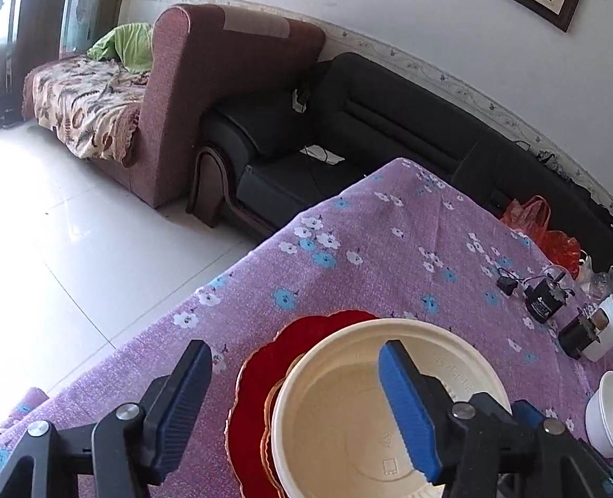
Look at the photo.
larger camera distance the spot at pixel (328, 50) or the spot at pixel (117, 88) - The spot at pixel (328, 50).
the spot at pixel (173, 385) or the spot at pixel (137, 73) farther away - The spot at pixel (137, 73).
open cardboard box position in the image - Open cardboard box not found.
